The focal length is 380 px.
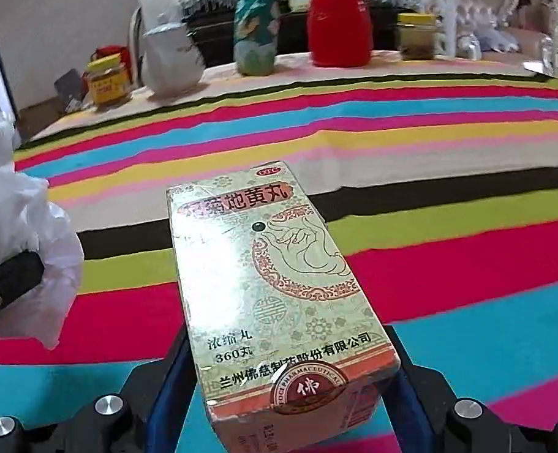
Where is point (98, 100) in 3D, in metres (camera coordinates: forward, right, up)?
(0.743, -0.400, 0.283)

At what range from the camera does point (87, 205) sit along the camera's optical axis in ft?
1.26

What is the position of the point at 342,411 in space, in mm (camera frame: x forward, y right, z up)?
(96, 18, -52)

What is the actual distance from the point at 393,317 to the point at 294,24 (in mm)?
2186

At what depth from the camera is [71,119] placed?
73.9 cm

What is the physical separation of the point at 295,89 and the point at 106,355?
1.777 feet

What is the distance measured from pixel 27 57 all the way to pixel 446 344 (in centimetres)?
420.5

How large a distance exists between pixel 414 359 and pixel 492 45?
10.722 feet

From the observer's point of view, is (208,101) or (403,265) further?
(208,101)

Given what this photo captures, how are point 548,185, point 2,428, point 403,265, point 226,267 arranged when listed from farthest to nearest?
1. point 548,185
2. point 403,265
3. point 226,267
4. point 2,428

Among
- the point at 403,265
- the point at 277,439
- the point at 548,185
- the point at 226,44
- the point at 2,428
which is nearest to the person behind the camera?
the point at 2,428

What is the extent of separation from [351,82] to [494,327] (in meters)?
0.54

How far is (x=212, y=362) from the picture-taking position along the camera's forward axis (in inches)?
3.64

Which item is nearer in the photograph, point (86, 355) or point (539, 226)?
point (86, 355)

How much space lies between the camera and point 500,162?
1.149ft

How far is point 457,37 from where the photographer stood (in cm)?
230.4

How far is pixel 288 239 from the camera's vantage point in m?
0.12

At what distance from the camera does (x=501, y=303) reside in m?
0.21

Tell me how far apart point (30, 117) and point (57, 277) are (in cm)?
426.6

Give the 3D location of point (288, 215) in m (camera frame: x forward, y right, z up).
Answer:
(0.131, 0.003, 0.004)

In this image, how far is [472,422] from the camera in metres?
0.07

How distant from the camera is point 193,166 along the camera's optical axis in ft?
1.38

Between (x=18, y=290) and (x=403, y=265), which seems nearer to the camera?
(x=18, y=290)
